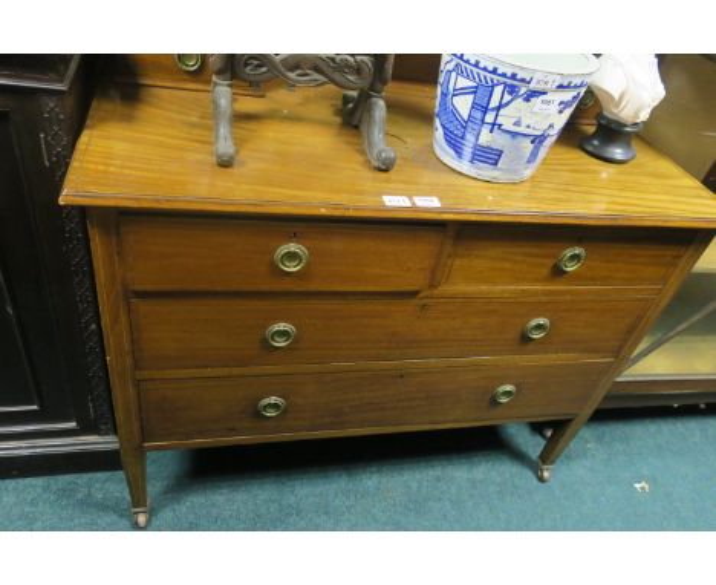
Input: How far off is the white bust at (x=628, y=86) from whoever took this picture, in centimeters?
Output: Close to 157.3 centimeters.
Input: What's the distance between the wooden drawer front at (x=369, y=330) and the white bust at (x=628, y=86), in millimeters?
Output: roughly 712 millimeters
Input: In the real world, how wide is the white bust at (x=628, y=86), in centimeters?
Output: Somewhere near 13.6 centimeters.
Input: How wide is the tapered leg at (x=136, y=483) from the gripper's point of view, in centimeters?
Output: Around 4.2 centimeters across.
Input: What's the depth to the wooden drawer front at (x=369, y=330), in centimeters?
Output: 157.0 centimeters.
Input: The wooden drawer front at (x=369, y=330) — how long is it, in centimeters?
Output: Best guess, 101.0 centimeters.
